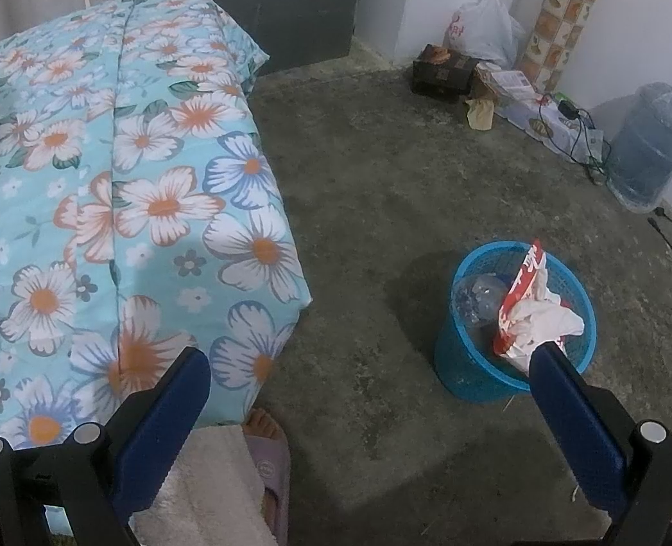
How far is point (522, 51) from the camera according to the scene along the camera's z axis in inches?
48.68

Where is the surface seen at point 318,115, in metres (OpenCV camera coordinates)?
(-0.058, -0.464, 1.109)

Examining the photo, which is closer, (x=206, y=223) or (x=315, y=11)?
(x=206, y=223)

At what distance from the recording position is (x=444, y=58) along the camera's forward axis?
3.750 feet

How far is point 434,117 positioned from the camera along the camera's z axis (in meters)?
1.16

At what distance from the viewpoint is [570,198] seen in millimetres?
1019

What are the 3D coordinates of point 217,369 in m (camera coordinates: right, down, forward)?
(-0.060, 0.049, 0.189)

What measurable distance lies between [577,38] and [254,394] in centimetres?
150.0

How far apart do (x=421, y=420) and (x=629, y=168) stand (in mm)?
1038

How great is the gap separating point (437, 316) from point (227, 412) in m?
0.65

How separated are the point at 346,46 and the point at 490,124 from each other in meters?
0.60

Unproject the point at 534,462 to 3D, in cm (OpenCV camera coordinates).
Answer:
(36.8, 37.1, 62.9)

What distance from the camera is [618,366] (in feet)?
2.40

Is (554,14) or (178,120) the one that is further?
(554,14)

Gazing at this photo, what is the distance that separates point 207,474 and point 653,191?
1402mm

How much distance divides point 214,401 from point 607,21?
156.3 centimetres

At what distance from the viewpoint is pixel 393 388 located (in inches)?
27.55

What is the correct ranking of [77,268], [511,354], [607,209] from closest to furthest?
[77,268], [511,354], [607,209]

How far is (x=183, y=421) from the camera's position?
9.1 cm

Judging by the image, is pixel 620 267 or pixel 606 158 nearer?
pixel 620 267

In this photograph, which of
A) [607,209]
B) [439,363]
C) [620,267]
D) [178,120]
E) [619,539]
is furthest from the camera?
[607,209]

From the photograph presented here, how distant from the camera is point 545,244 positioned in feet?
2.99

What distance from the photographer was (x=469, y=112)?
1.17 meters
